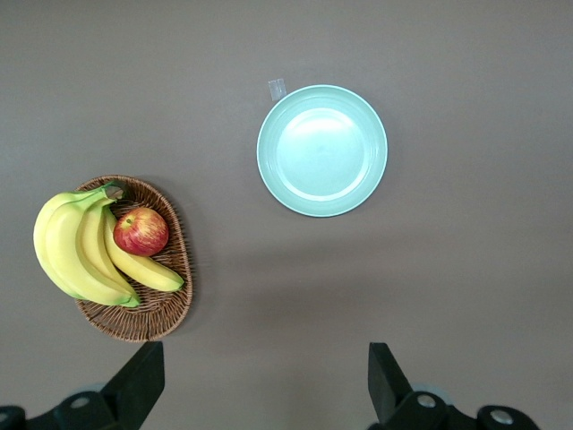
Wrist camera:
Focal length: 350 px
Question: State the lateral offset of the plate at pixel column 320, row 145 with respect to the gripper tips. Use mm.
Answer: 59 to the right

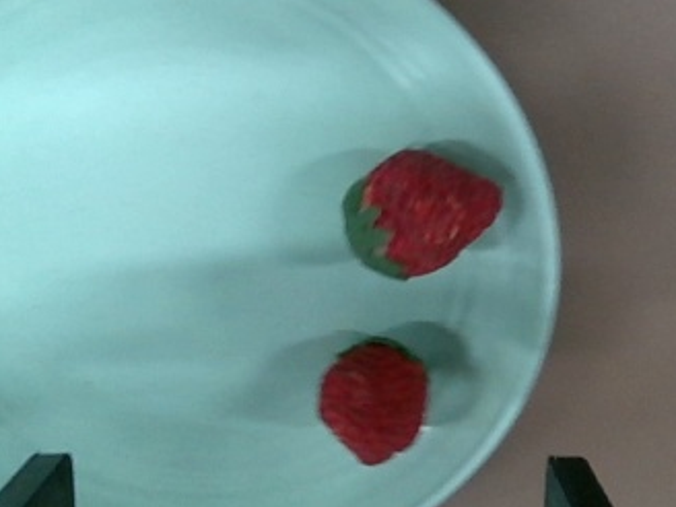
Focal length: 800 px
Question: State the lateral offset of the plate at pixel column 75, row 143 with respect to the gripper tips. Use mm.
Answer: 67 to the left

